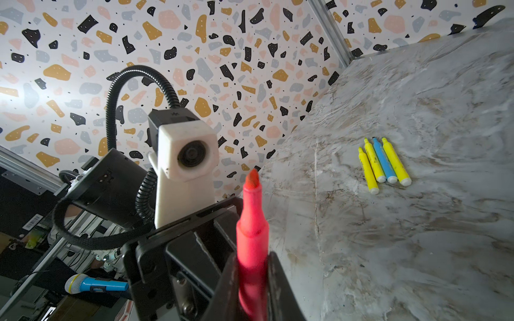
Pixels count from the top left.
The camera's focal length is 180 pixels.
From the middle of the image, which direction, right or left, should a sideways sweep go so that it reaches the border having never met the blue pen at 377,146?
Left.
Is the strip of image to the left of the blue pen at 377,146 narrower than the strip to its right?
No.
